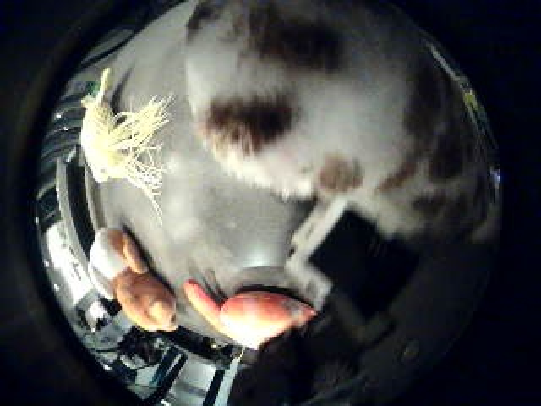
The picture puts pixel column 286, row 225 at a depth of 9 centimeters.
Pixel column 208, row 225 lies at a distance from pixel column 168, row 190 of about 5 centimeters.
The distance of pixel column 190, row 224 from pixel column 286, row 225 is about 8 centimeters.
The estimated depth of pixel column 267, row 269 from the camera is 10 centimeters.
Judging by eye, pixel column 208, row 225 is 10 centimeters from the camera.
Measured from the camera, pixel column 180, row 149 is 9 centimeters away.
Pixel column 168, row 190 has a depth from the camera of 10 centimeters.
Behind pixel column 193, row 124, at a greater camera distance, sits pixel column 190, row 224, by 2 centimeters.
